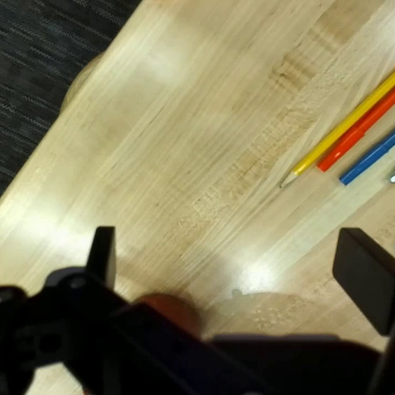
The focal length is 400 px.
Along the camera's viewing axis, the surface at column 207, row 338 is 40 cm out.
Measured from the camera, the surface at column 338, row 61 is 31 cm away.
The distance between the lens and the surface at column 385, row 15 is 30 cm.
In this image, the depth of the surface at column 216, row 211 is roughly 35 cm.
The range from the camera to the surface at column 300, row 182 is 34 cm.
